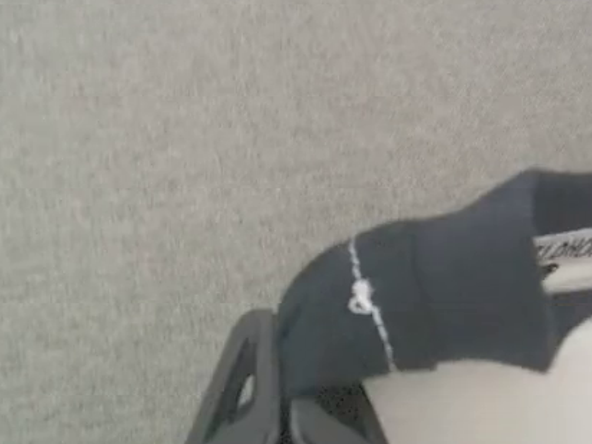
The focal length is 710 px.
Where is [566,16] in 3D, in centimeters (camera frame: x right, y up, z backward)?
(9.6, 7.4, -25.4)

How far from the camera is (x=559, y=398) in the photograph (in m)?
0.169

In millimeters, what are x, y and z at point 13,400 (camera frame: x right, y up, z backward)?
(-69, -44, -174)

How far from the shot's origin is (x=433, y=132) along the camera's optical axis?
22.1 centimetres

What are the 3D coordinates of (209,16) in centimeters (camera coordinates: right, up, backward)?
(-3.0, 7.0, -24.4)

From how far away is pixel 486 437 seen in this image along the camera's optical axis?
16.5 cm

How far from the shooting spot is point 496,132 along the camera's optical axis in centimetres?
22.3

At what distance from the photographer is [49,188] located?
204 mm

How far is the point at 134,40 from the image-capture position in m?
0.236

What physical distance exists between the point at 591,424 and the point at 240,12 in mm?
169

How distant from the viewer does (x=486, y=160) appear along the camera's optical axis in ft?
0.711

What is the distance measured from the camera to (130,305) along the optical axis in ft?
0.615

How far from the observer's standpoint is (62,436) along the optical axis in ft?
0.560
